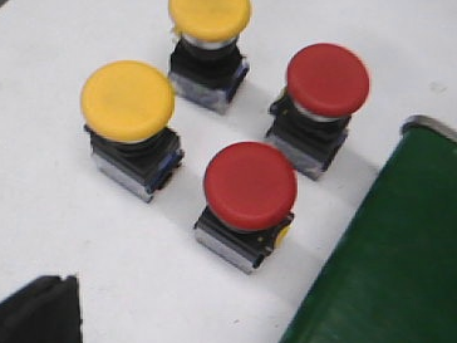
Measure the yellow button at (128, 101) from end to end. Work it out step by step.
True span ≈ 3.7 cm
Opposite edges: (80, 101), (173, 101)
Apparent span = 173 − 80 = 93 px
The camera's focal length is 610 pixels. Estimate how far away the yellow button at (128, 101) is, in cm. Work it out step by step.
Distance = focal length × true span ÷ apparent span = 610 × 3.7 ÷ 93 = 24.3 cm
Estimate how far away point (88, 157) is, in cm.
32.3
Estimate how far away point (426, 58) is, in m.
0.375
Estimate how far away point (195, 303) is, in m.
0.298
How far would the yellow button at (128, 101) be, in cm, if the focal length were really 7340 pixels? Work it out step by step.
Distance = focal length × true span ÷ apparent span = 7340 × 3.7 ÷ 93 = 292.0 cm
